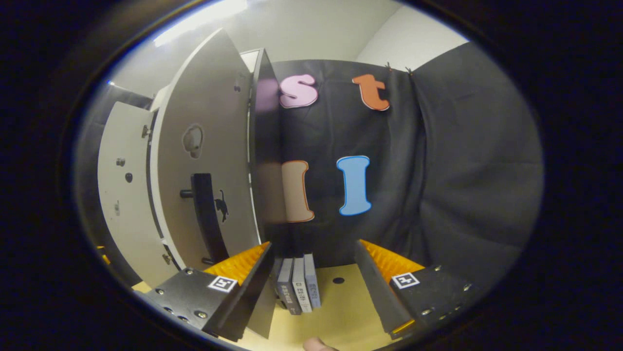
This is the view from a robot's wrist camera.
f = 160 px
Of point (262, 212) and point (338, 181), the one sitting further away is point (338, 181).
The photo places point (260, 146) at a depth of 15.6 in.
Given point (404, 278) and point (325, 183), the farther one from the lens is point (325, 183).
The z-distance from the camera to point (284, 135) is 26.9 in.
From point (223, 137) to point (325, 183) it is 20.6 in.
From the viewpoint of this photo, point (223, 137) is 9.9 in away.
